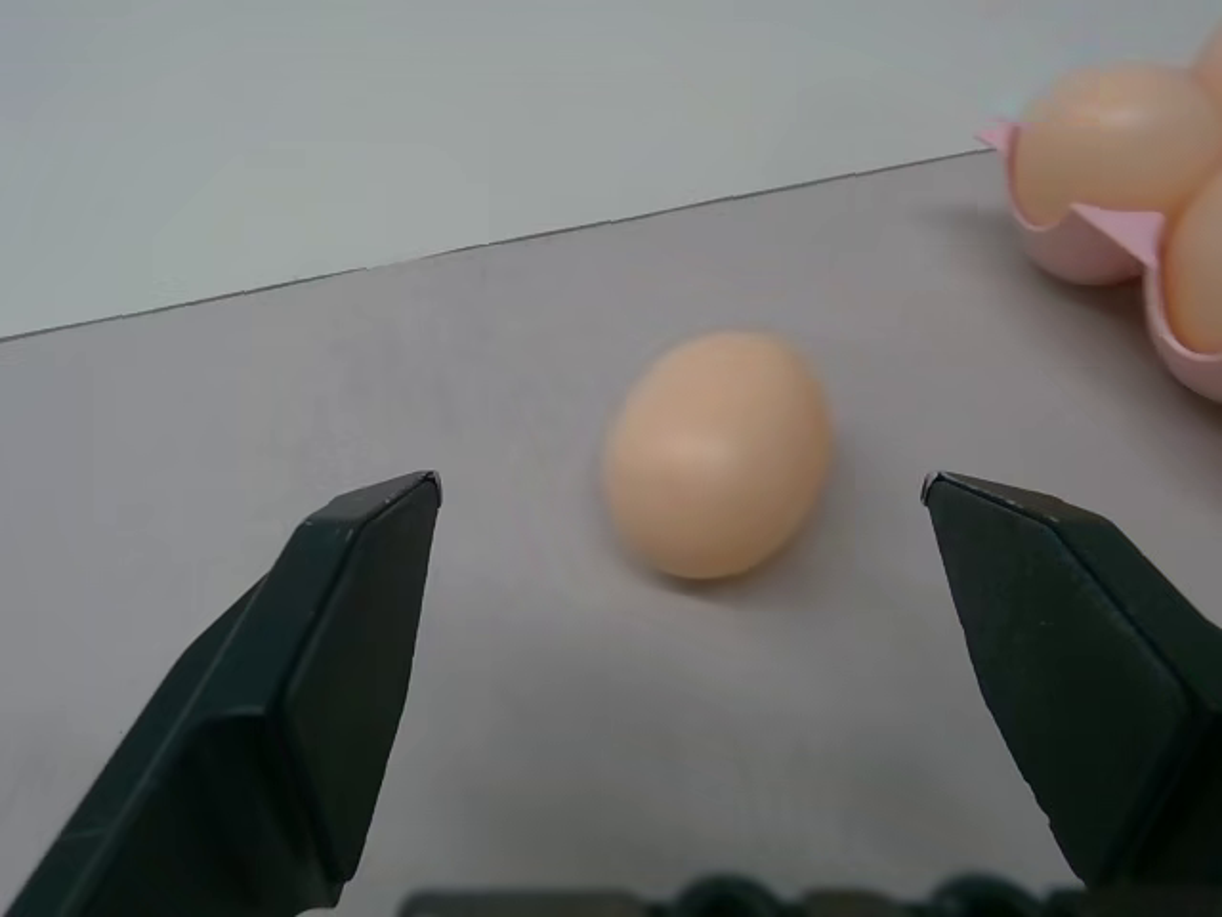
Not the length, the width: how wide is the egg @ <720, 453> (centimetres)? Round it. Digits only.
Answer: 4
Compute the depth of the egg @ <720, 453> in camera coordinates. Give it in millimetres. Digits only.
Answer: 129
